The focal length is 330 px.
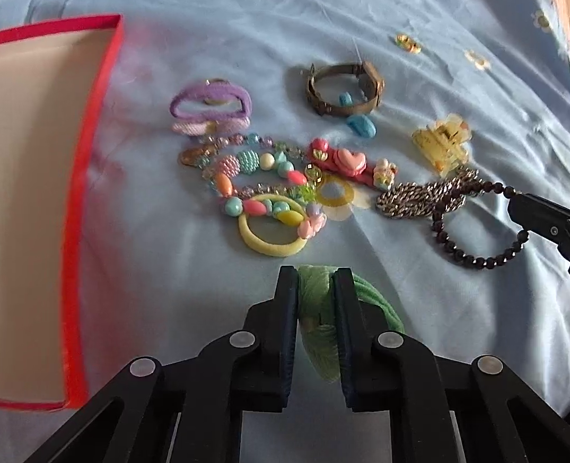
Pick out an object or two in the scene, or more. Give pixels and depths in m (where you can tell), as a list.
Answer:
- brown-strapped watch (344,87): 0.235 m
- colourful bead bracelets (250,169)
- silver chain (424,196)
- purple hair tie (211,101)
- yellow ring-shaped tie (271,238)
- pink heart (348,159): 0.191 m

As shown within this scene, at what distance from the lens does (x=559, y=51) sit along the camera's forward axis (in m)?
0.377

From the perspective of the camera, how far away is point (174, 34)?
0.231 meters

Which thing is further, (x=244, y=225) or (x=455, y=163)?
(x=455, y=163)

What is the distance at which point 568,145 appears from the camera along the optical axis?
277 mm

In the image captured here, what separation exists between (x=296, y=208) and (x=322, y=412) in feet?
0.338

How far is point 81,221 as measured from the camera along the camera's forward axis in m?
0.149

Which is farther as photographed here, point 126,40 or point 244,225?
point 126,40

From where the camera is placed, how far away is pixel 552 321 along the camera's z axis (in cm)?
15.5

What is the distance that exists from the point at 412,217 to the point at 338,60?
15.5 cm

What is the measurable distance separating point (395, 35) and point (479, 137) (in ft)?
0.506

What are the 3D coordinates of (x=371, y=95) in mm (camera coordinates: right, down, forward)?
(64, -102, 226)

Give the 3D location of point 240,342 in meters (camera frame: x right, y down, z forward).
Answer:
(-0.012, 0.029, 0.082)

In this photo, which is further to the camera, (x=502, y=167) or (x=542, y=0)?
(x=542, y=0)

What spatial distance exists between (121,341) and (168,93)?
0.551 feet

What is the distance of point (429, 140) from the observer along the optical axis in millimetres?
211

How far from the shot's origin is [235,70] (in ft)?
0.743

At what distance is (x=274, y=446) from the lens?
111 millimetres
